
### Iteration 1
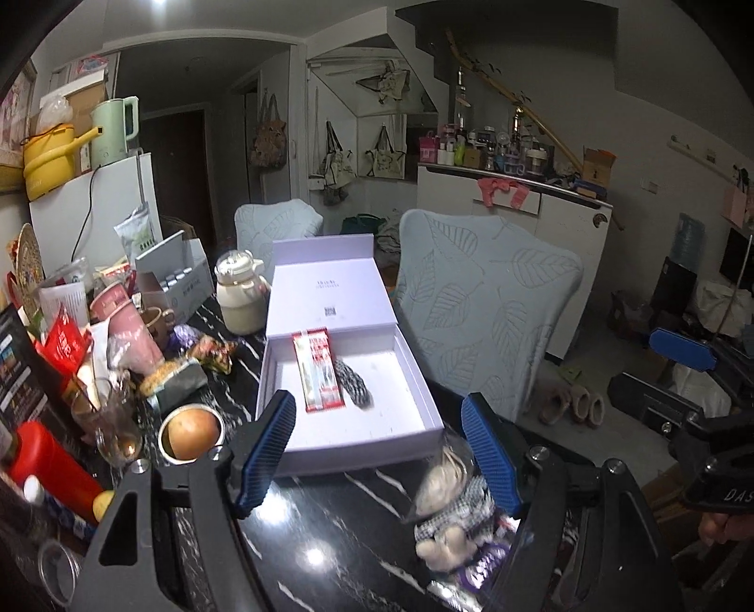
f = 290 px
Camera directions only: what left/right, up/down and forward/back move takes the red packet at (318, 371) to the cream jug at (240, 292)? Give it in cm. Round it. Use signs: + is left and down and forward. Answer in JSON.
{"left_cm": 16, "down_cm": -13, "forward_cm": 7}

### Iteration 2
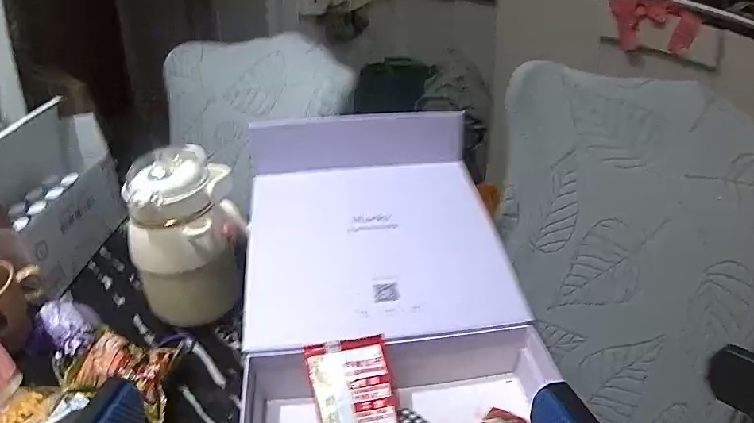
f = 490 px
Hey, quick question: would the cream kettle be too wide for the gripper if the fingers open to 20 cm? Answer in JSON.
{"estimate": false}
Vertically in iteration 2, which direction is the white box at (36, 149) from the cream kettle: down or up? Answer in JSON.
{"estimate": "up"}
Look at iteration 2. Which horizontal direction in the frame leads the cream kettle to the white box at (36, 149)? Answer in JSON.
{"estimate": "left"}
